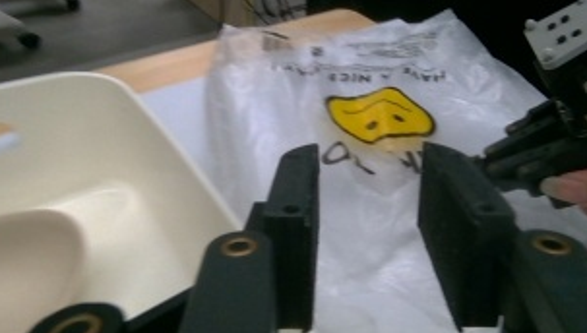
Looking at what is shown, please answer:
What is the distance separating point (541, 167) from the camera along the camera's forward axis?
0.247 meters

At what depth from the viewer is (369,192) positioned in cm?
33.6

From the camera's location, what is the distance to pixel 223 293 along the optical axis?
0.203 ft

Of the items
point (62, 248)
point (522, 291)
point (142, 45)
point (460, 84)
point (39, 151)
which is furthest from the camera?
point (142, 45)

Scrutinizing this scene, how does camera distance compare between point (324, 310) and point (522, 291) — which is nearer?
point (522, 291)

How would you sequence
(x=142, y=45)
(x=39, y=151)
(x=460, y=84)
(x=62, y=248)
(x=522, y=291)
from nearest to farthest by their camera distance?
(x=522, y=291) → (x=62, y=248) → (x=39, y=151) → (x=460, y=84) → (x=142, y=45)

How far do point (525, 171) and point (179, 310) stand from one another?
0.812 ft

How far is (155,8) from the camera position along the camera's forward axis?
1.882 metres

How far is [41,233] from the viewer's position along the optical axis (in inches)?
9.77

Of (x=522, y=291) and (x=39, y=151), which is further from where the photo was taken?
(x=39, y=151)

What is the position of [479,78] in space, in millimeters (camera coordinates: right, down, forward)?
(220, -104, 477)

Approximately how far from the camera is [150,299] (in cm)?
25.9

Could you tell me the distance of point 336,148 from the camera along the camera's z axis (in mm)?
372

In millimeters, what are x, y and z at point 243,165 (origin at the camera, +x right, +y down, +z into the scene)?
(-41, -1, 354)

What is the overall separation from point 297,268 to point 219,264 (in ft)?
0.058

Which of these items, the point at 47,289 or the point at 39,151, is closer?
the point at 47,289

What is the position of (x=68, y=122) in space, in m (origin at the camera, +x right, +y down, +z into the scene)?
(-0.143, -0.028, 0.279)

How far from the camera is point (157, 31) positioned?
5.676ft

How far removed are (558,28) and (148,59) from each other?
1.390 ft

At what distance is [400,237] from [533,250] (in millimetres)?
249

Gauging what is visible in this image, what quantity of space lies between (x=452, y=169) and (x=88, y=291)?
245 mm

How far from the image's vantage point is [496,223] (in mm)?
68

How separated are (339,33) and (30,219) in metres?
0.412
